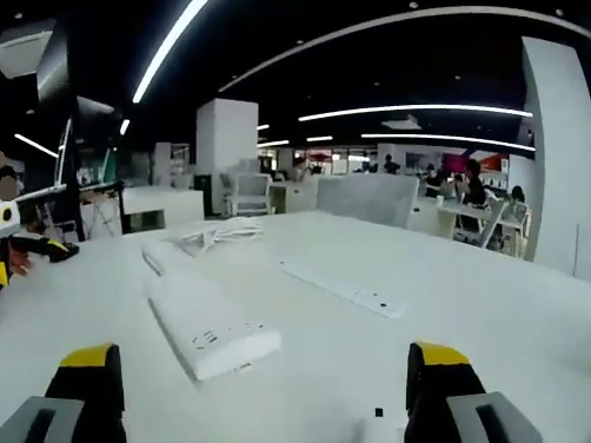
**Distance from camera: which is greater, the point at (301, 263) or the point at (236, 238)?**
the point at (236, 238)

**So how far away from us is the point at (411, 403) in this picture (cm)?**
7.0 cm

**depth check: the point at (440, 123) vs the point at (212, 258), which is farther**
the point at (440, 123)

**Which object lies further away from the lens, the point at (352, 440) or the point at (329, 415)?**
the point at (329, 415)

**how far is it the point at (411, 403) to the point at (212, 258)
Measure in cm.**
48.6 cm

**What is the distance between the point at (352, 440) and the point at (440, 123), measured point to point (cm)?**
541.1 cm

